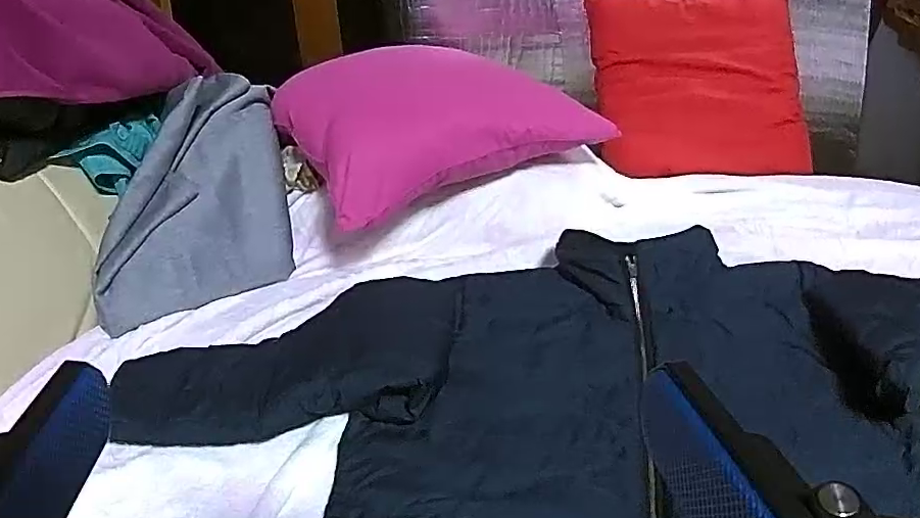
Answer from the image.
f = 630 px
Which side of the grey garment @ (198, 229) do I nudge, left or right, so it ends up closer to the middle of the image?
Left.

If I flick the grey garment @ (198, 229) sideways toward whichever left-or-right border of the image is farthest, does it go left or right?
Right.

